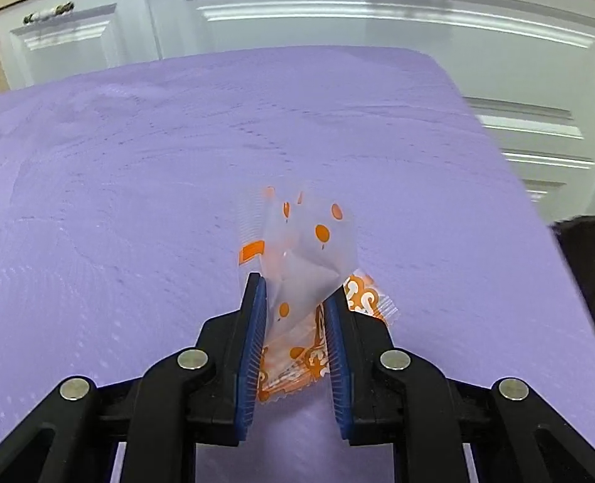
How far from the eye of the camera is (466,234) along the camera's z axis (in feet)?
0.644

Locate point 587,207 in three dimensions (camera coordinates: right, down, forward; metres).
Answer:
(0.584, -0.046, 0.619)

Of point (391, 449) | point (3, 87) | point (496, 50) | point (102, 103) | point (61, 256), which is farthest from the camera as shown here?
point (3, 87)

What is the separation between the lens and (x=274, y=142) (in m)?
0.264

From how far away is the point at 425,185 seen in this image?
22.4cm

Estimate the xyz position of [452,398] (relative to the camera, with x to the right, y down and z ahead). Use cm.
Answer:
(3.0, 3.2, 6.8)

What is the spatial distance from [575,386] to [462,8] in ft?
1.582

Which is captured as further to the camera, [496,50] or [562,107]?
[562,107]

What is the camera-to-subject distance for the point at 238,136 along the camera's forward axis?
27.3 cm

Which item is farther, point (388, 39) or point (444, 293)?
point (388, 39)

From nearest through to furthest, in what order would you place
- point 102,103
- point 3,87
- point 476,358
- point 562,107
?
point 476,358 → point 102,103 → point 562,107 → point 3,87

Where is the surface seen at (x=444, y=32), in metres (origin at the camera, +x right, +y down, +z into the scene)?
(0.204, -0.281, 0.448)

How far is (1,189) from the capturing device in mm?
255

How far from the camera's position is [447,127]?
10.55 inches

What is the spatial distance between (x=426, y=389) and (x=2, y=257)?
258 millimetres

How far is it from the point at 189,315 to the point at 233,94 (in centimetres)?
22.1

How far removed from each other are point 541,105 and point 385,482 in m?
0.594

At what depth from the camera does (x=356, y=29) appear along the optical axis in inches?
18.44

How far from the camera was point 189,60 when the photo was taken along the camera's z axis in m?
0.393

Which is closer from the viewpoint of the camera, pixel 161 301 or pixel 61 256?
pixel 161 301

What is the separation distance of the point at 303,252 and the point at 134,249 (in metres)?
0.131

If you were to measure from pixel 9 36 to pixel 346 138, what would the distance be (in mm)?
722

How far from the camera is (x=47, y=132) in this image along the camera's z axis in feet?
1.019
